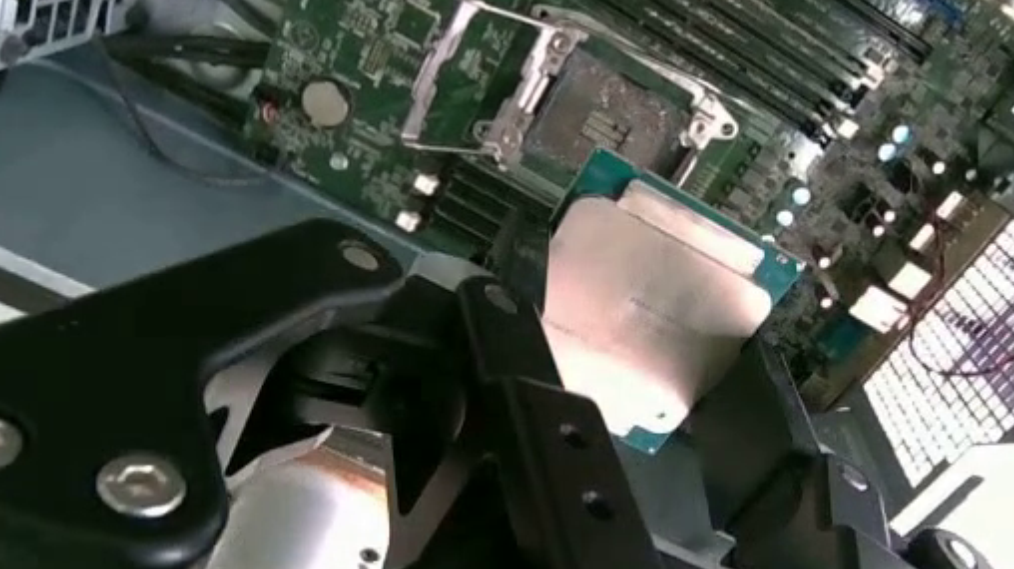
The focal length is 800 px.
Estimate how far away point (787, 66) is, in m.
0.336
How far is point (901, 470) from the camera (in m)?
0.325
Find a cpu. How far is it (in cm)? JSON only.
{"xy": [651, 314], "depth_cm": 14.6}
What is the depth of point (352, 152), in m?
0.364
